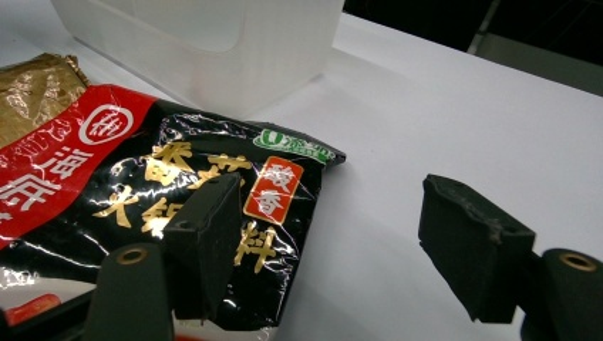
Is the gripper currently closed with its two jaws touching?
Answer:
No, the two jaws are apart with a gap between them.
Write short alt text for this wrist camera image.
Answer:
Open black gripper jaws over a white table with a shiny black and red food packet, a gold wrapper and a translucent plastic container.
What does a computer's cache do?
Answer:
It keeps frequently used data in fast storage so it can be accessed more quickly.
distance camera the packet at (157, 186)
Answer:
0.133 metres
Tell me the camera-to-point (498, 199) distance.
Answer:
0.190 metres
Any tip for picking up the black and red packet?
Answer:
Grip gently, avoid puncturing the film.
